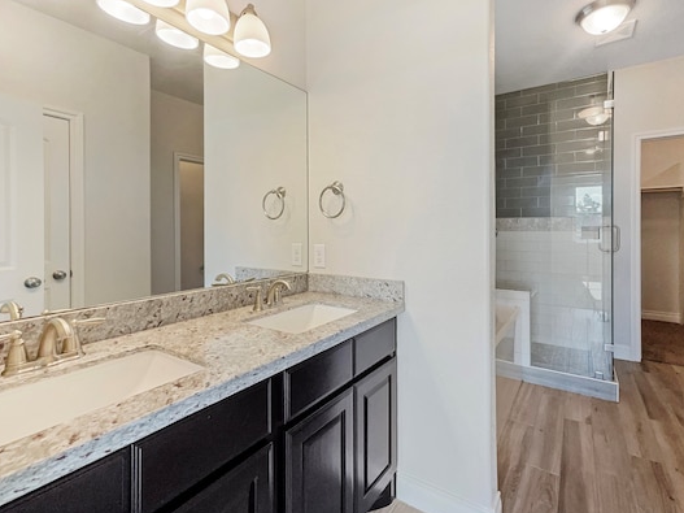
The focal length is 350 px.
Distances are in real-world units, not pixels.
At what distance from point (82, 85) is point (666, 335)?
17.7 ft

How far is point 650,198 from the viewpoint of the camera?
4115 mm

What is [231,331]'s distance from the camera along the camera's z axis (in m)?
1.27

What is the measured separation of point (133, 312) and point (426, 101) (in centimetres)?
143

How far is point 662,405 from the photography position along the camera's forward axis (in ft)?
7.61

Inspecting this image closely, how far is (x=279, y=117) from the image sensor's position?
6.17 ft

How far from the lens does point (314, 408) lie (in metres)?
1.16

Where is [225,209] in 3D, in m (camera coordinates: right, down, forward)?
(-0.56, -0.23, 1.71)

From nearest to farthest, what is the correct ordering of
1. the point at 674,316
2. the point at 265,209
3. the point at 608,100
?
1. the point at 265,209
2. the point at 608,100
3. the point at 674,316

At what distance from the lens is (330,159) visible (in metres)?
1.84

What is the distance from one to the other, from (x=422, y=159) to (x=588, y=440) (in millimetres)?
1941

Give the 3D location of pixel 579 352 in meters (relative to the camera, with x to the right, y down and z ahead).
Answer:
(1.90, 0.76, 2.67)

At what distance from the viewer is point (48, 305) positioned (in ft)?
3.71

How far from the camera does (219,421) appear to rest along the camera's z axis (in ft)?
2.88

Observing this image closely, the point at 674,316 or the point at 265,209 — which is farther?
the point at 674,316

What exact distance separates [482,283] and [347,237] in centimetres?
72

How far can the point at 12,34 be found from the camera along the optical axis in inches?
40.9

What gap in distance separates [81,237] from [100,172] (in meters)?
0.24

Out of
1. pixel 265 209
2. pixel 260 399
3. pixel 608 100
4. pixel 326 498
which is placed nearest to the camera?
pixel 260 399

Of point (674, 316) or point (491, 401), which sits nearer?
point (491, 401)

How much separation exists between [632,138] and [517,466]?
3055 mm

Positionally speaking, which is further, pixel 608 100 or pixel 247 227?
pixel 608 100

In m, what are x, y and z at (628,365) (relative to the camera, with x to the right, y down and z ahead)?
(2.60, 0.98, 3.01)
